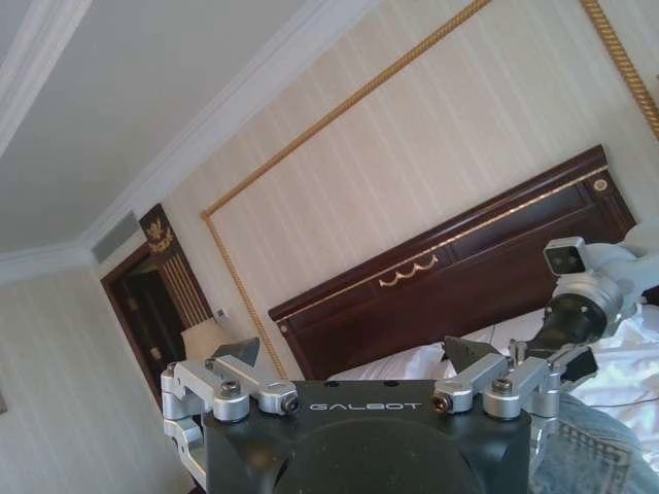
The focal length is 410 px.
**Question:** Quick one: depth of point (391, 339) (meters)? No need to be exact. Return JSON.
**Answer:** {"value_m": 2.21}

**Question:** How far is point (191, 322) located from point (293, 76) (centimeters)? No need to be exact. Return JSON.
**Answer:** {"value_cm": 188}

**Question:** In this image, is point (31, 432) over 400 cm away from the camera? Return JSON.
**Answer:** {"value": false}

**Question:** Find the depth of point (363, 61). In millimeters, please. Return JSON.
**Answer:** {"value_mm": 2047}

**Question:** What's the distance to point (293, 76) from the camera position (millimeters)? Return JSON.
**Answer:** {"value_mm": 2258}

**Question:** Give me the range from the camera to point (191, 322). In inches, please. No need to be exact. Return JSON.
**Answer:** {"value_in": 118}

